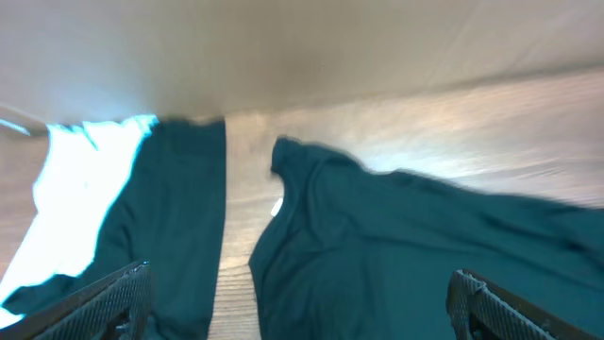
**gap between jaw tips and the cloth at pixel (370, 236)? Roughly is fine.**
approx. 39 centimeters

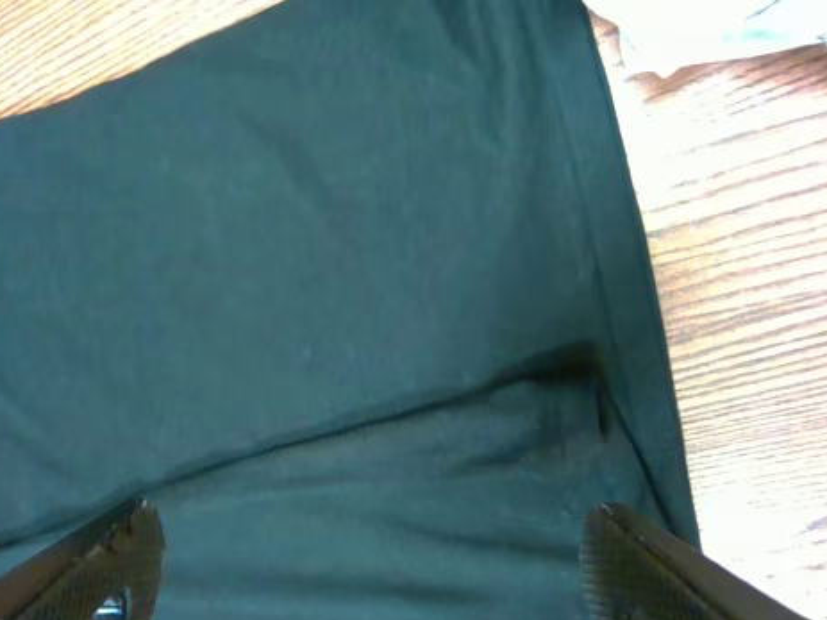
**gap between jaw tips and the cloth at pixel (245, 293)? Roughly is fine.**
approx. 22 centimeters

